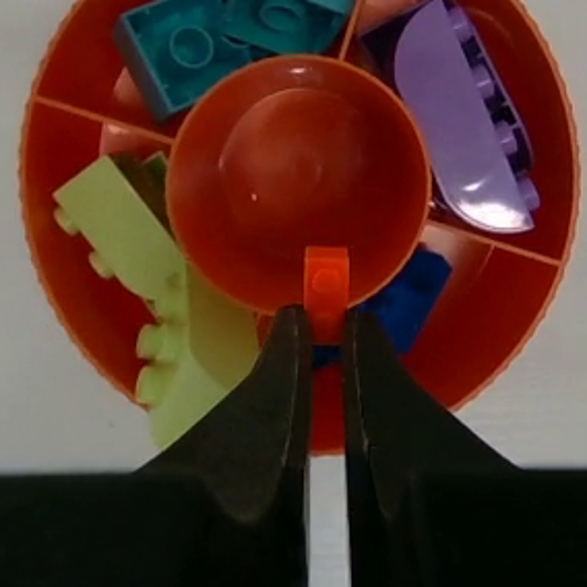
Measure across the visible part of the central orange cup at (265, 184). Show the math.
Real span ≈ 6.1 cm
Endpoints: (168, 184), (428, 184)
Span in pixels = 428 − 168 = 260 px
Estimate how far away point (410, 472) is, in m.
0.075
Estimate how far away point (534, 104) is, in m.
0.228
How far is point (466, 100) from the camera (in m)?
0.206
